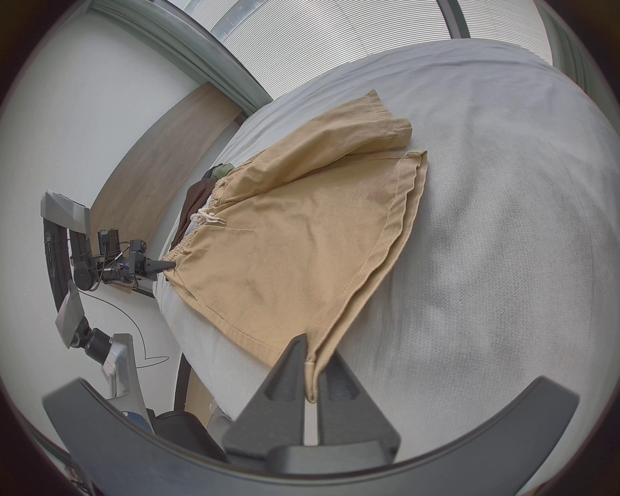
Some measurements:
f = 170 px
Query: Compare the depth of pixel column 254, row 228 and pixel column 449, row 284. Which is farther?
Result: pixel column 254, row 228
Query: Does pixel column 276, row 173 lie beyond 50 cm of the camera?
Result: nope
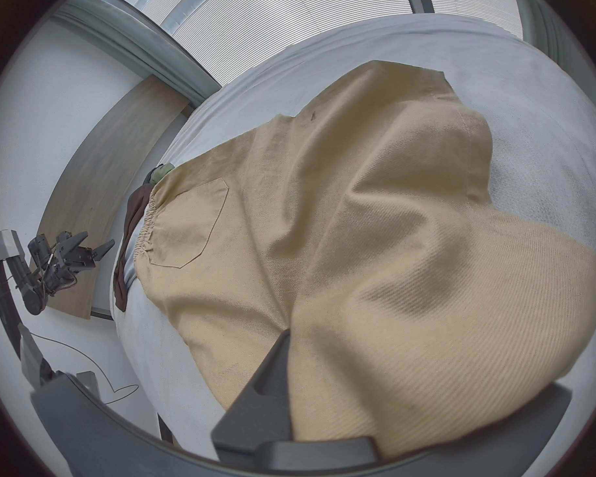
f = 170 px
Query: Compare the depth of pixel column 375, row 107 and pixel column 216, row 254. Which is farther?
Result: pixel column 216, row 254
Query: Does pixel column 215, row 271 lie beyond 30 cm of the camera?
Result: nope
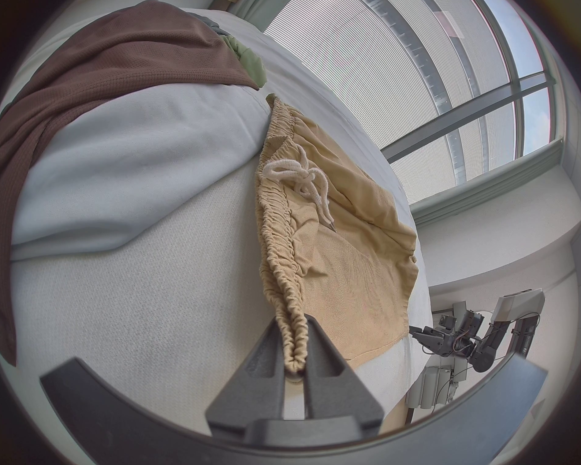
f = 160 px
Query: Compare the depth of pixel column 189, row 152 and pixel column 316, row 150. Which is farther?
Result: pixel column 316, row 150
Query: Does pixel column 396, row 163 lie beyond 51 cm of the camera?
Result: yep
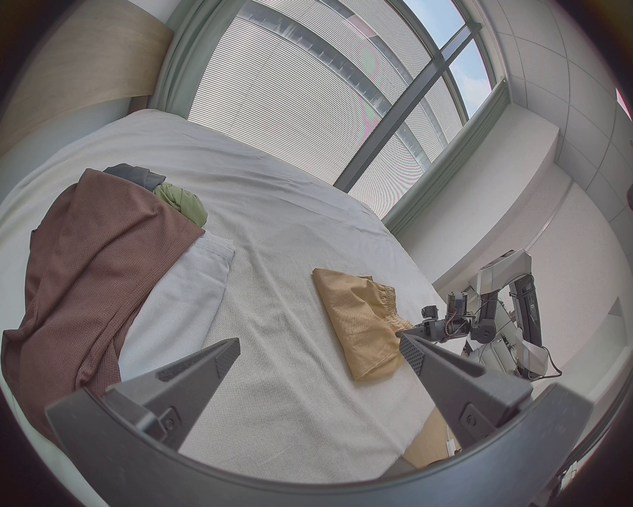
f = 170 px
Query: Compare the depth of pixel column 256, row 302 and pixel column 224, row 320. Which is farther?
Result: pixel column 256, row 302
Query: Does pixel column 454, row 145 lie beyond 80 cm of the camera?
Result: yep
